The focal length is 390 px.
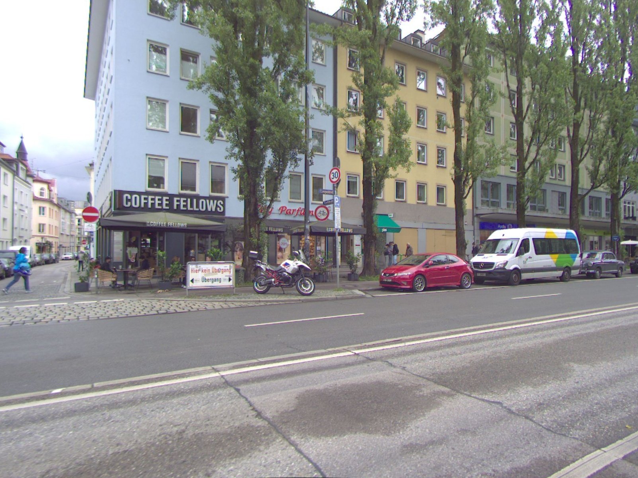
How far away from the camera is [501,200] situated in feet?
119

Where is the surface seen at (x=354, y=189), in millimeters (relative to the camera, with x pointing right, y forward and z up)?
(2489, 27712, 3331)

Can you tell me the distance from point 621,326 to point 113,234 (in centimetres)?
1983

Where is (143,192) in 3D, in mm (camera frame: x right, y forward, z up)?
(-9090, 19971, 2340)

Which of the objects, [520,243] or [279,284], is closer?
[279,284]

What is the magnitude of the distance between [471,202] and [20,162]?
2434 inches

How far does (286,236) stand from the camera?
24.7m

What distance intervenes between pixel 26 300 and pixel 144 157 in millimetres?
11406

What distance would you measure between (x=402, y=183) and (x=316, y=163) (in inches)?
308

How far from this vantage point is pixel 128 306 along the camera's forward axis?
966 centimetres

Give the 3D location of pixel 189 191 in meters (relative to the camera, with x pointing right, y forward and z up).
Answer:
(-7.15, 21.34, 2.52)

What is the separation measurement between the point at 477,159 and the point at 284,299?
637 inches

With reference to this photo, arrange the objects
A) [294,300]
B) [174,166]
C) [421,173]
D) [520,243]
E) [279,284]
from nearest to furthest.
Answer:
[294,300]
[279,284]
[520,243]
[174,166]
[421,173]

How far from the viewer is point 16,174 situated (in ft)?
176

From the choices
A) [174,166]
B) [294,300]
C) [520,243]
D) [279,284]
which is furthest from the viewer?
[174,166]

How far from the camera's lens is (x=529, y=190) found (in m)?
27.0

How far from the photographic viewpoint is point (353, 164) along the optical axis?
90.3 feet

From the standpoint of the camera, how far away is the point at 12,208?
2068 inches

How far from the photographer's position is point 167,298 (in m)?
11.1

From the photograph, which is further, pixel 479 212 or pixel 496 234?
pixel 479 212

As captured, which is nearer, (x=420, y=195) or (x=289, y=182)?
(x=289, y=182)

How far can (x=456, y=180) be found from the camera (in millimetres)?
24387

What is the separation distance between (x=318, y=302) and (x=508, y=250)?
36.4ft
